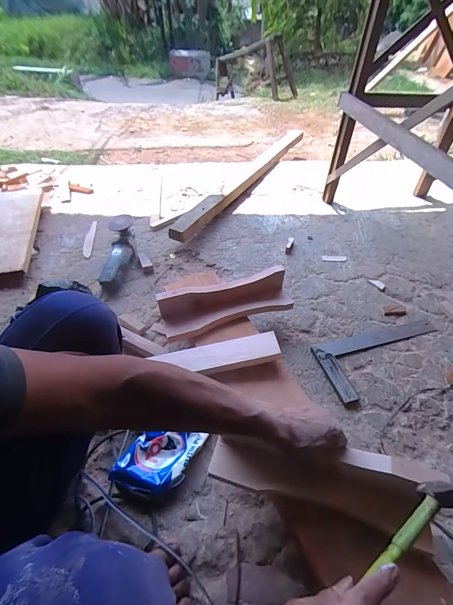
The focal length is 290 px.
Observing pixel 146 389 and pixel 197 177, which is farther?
pixel 197 177

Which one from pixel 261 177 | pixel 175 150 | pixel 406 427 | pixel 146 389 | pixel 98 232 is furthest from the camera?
pixel 175 150

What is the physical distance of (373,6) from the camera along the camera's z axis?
2.768 ft

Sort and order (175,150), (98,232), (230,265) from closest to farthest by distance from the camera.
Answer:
(230,265)
(98,232)
(175,150)

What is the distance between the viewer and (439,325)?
31.26 inches

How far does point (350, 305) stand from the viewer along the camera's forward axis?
2.788ft

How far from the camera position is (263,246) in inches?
41.50

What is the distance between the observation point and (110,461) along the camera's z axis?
57.5 centimetres

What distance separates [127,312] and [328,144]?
195.1 centimetres

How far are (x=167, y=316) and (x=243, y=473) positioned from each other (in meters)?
0.370

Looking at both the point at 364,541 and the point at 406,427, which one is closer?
the point at 364,541

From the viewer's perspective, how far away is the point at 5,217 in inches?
42.13

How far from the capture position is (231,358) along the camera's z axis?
2.020 ft

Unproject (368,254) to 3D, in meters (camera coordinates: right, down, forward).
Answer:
(0.491, -0.165, 1.009)

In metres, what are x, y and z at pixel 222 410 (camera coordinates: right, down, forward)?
(-0.005, 0.133, 0.359)

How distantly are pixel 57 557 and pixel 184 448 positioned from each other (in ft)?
1.472

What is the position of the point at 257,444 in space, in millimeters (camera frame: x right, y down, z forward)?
(52, 235, 485)

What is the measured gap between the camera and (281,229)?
1125mm

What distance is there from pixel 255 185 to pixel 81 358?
48.56 inches

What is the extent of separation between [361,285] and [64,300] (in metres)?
0.824

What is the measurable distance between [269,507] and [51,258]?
0.985 metres

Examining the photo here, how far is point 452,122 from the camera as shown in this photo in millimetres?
1056

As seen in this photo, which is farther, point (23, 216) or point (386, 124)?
point (23, 216)
